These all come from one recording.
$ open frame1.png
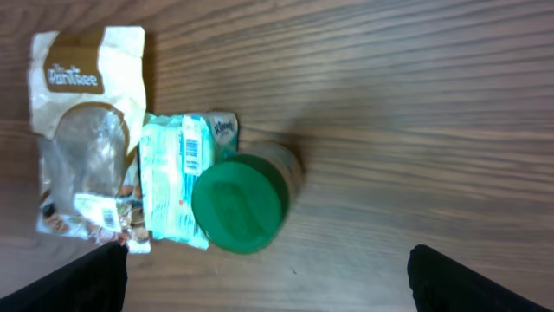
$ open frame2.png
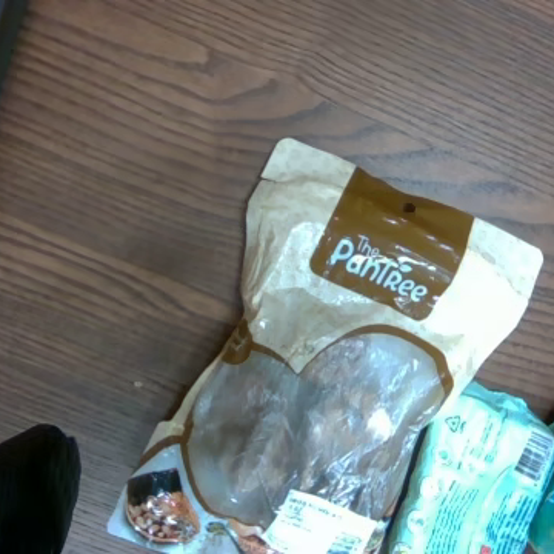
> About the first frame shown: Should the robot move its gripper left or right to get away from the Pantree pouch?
right
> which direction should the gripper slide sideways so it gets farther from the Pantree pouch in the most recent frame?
left
